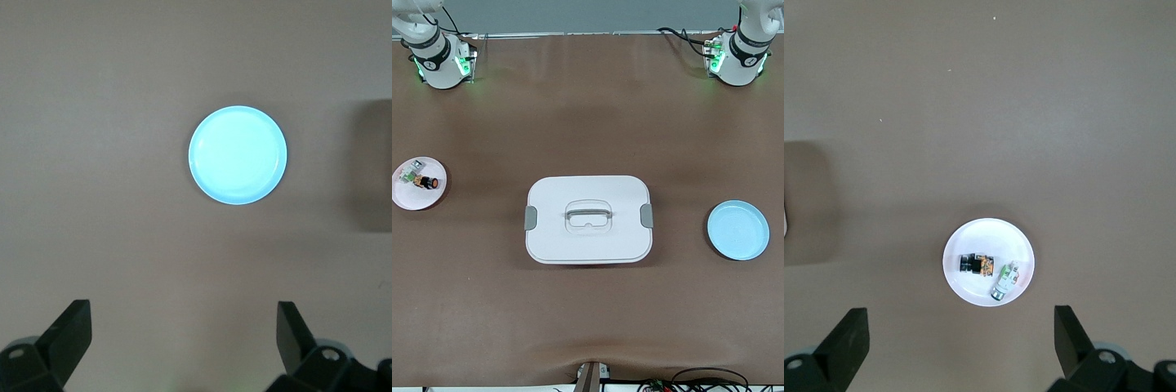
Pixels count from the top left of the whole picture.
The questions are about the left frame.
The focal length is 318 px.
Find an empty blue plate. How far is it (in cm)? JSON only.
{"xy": [237, 155], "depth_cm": 61.3}
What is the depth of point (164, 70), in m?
0.603
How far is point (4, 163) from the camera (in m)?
0.637
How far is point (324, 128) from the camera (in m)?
0.607
